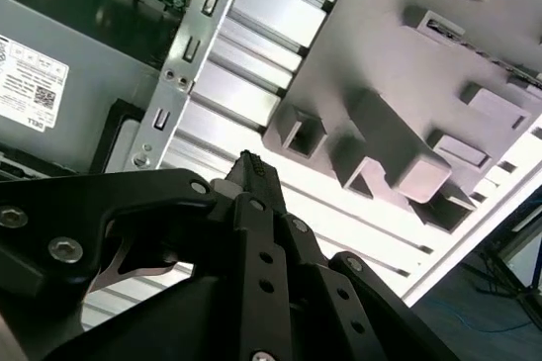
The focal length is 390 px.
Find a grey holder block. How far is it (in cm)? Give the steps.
Position in the image: (417, 172)
Endpoints: (380, 163), (412, 130)
Size in pixels = √((412 − 380)² + (163 − 130)²) = 46 px
Real size ≈ 3.0 cm
Depth = focal length × real size ÷ size in pixels = 390 × 3.0 ÷ 46 = 25.4 cm
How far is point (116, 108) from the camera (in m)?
0.199
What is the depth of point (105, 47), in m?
0.194
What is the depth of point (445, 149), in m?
0.363
